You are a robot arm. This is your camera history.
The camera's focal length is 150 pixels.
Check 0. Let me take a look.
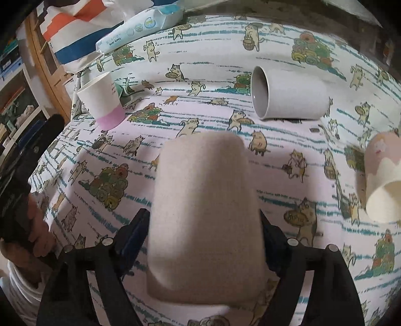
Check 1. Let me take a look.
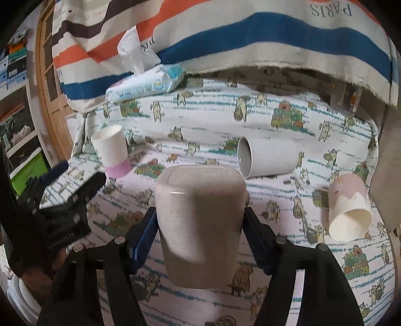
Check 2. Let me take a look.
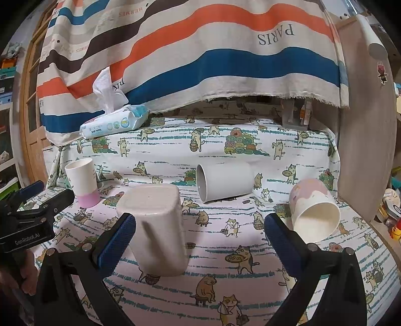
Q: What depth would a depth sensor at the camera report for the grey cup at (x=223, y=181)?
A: approx. 29.3 centimetres
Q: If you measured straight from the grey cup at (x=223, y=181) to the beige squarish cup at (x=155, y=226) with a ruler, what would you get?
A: approx. 18.5 centimetres
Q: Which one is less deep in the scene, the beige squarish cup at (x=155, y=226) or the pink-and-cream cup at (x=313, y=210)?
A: the beige squarish cup
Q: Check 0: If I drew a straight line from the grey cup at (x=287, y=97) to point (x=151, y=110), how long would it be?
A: approx. 24.2 centimetres
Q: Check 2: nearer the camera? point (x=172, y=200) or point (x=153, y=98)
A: point (x=172, y=200)
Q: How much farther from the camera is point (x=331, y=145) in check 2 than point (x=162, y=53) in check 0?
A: 8.3 centimetres
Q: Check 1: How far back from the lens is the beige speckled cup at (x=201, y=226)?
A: approx. 8.7 centimetres
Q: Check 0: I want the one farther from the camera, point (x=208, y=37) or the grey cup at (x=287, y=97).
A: point (x=208, y=37)
